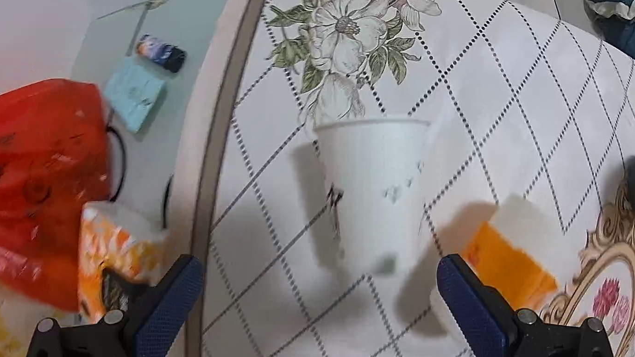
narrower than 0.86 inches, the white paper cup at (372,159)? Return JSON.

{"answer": false}

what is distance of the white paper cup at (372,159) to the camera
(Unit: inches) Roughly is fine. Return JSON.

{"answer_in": 6}

